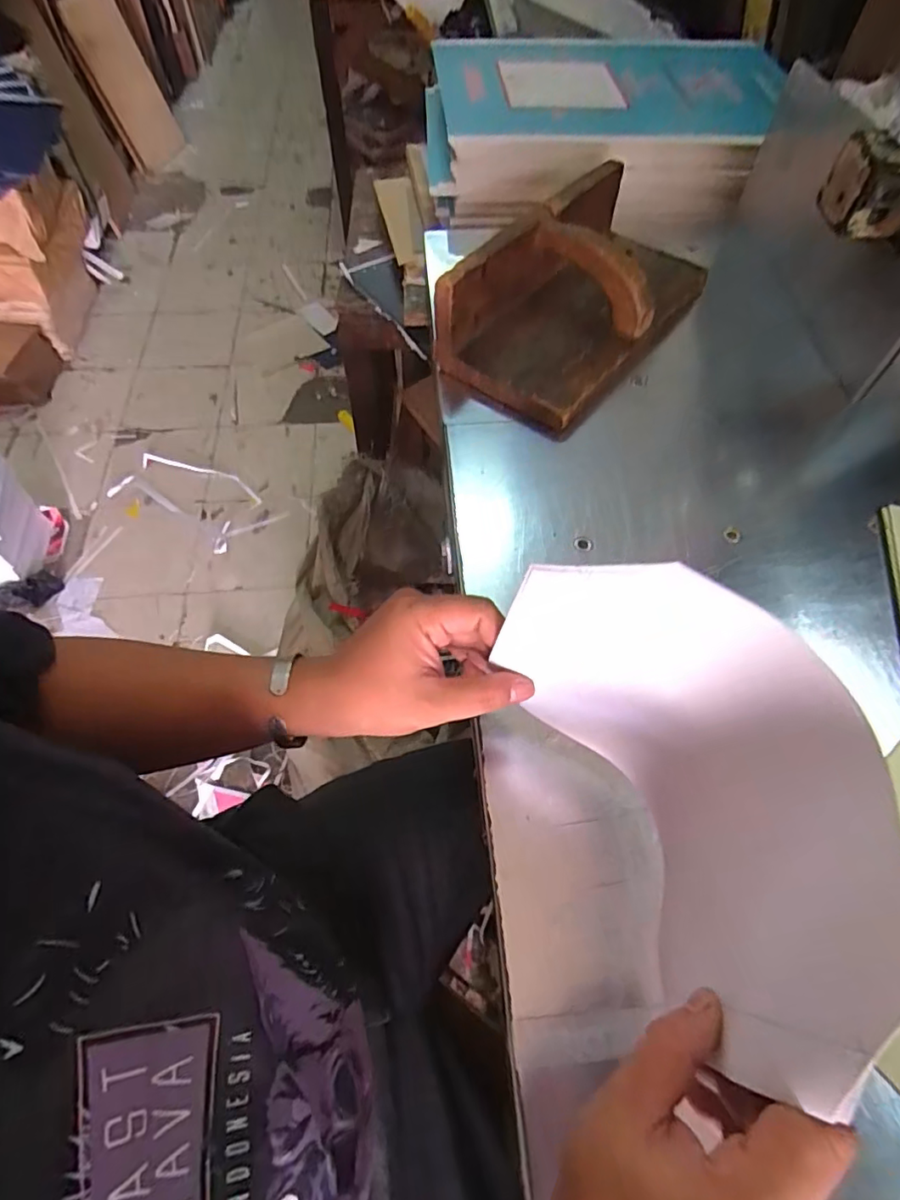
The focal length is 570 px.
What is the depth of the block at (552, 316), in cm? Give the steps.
Edges: (474, 397), (660, 250)
Physical size: about 25.4 cm
Size in the image = sqrt((660 - 474)^2 + (397 - 250)^2) = 237 px
Depth = focal length * physical size / size in the image = 570 * 25.4 / 237 = 61.1 cm
